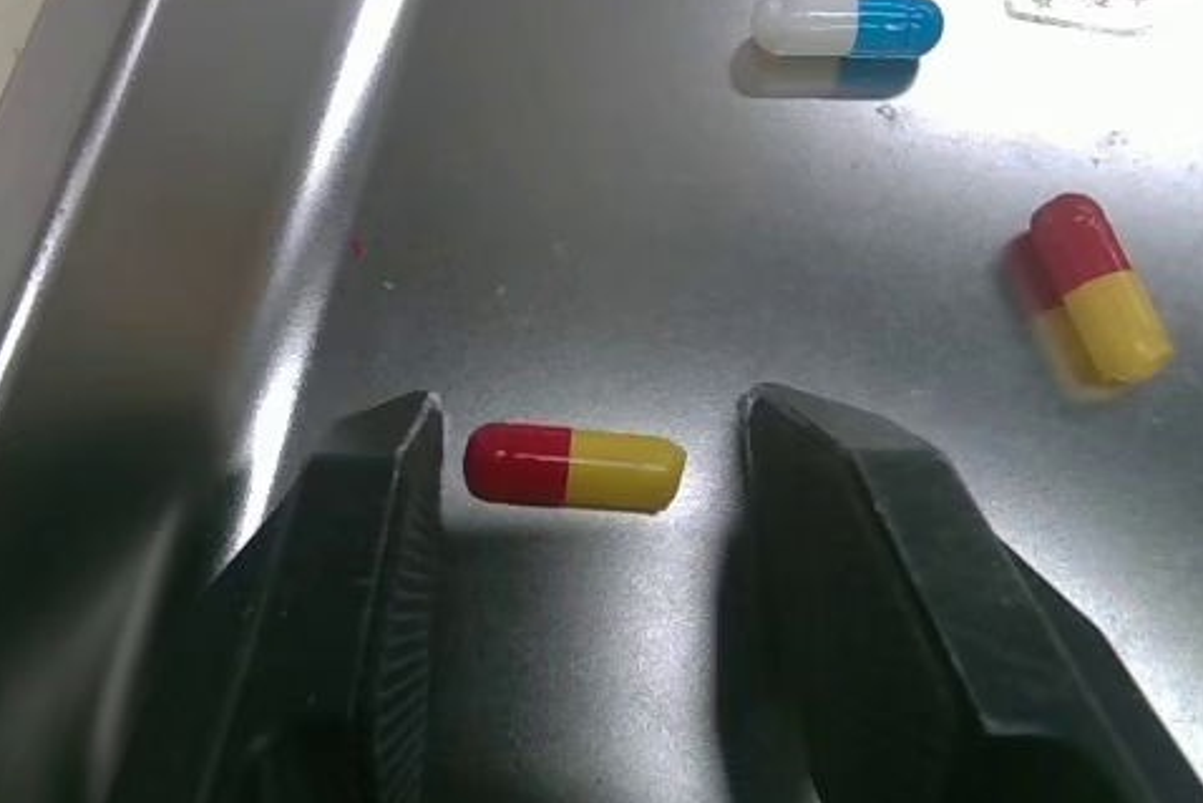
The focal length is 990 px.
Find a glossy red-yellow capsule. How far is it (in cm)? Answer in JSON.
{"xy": [517, 461], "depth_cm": 9.8}
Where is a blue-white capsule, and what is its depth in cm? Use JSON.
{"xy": [796, 21], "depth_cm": 11.4}
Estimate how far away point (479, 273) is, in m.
0.109
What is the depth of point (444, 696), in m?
0.094
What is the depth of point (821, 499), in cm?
8.0
